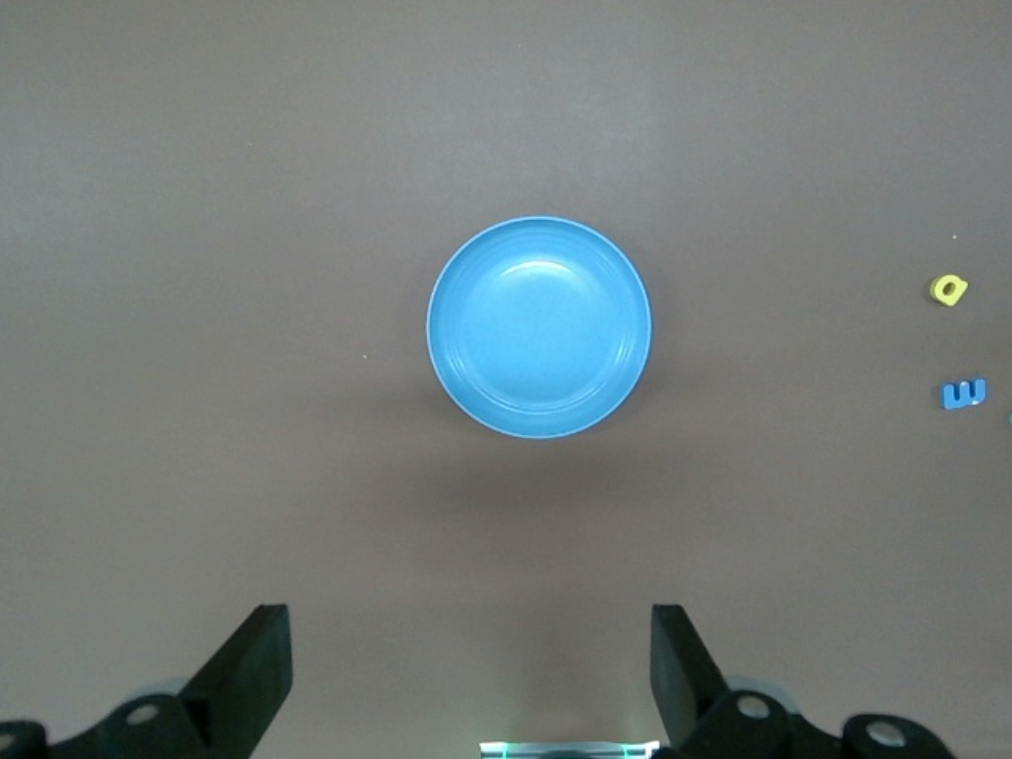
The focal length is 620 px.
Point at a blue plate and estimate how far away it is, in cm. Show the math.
Position in the image: (539, 307)
Edges: (427, 327), (650, 327)
Size in pixels = 650 − 427 = 223 px
Real size ≈ 19.8 cm
Distance = focal length × real size ÷ size in pixels = 620 × 19.8 ÷ 223 = 55.0 cm
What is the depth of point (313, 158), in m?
0.537
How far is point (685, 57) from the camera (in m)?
0.506
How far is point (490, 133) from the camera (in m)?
0.527
